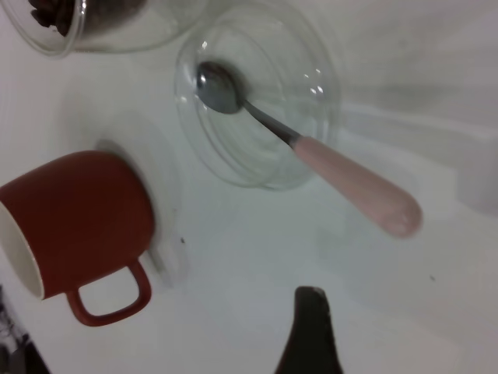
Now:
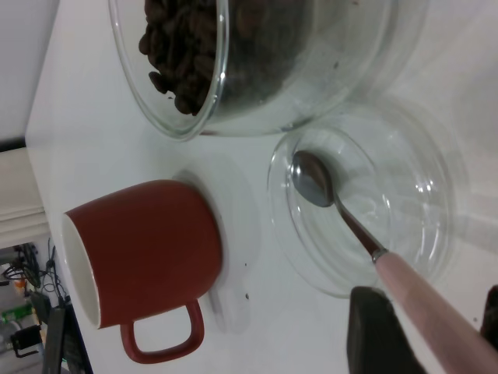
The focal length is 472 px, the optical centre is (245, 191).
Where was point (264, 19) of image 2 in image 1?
out of view
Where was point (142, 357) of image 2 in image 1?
[95, 320]
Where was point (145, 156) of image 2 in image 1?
[64, 143]
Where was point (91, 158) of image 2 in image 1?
[13, 167]
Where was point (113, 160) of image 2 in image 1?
[35, 159]
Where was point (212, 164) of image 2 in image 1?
[125, 126]
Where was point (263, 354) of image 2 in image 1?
[208, 291]
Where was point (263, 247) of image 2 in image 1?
[186, 187]
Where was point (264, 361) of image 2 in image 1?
[210, 296]
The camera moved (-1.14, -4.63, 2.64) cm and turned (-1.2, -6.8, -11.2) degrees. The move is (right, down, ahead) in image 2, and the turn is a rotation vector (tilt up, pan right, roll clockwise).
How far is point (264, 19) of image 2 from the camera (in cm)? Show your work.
Same point in image 1: out of view, so can't triangulate
Depth by eye ≈ 13.7 cm
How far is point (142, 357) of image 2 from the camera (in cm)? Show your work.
Same point in image 1: (95, 320)
Lens distortion: small
Without the rotation = (95, 320) rotated by (1.2, 6.8, 11.2) degrees = (135, 280)
Disparity in y = 280 - 357 = -77 px
Pixels from centre = 280 - 191 = 89 px
Depth = (focal length × move down - pixels from centre × move ahead) / disparity = (472 × (-4.63) - 89 × 2.64) / (-77) = (-2185.36 - 234.96) / (-77) = -2420.32 / (-77) = 31.4 cm
